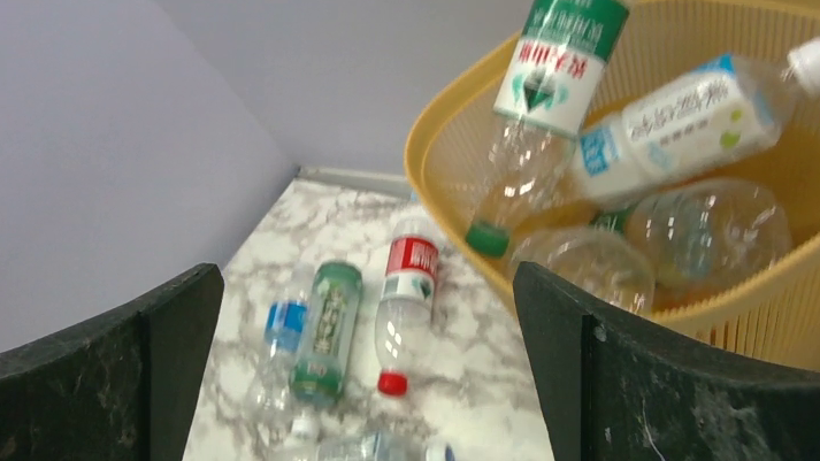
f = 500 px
How far sideways must you move the gripper to be aligned with the white cap near 812,59? Answer in centimeters. Digits only. Count right as positive.
+24.1
Which way is the red cap near 392,383, left or right of the gripper jaws?
right
How far forward is the blue label near 598,151, measured from the fingertips along where the gripper points? Answer in centimeters. Digits only.
16.9
How far should I advance the hand so its fingertips are level with the white cap near 812,59? Answer in centimeters. Digits only.
15.2
